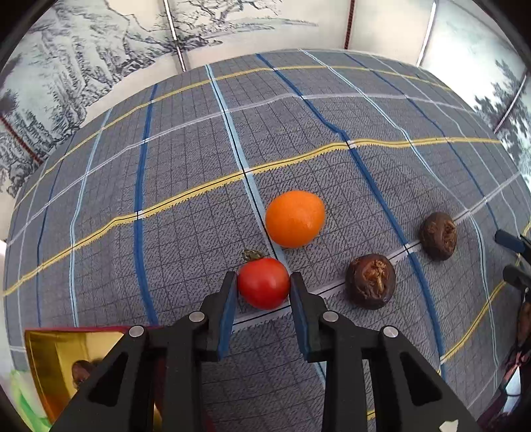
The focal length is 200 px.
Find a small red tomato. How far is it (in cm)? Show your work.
Pixel: (264, 278)
Endpoints: (263, 257), (263, 309)
Span in the image = 309 − 257 = 52 px
Actual span ≈ 3.0 cm
Depth = focal length × actual span / span in the image = 200 × 3.0 / 52 = 11.5 cm
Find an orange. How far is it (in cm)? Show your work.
Pixel: (295, 215)
Endpoints: (265, 218), (324, 218)
Span in the image = 324 − 265 = 59 px
Actual span ≈ 3.9 cm
Depth = focal length × actual span / span in the image = 200 × 3.9 / 59 = 13.2 cm
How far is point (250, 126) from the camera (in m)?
0.199
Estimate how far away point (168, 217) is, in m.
0.158
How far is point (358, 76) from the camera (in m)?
0.265
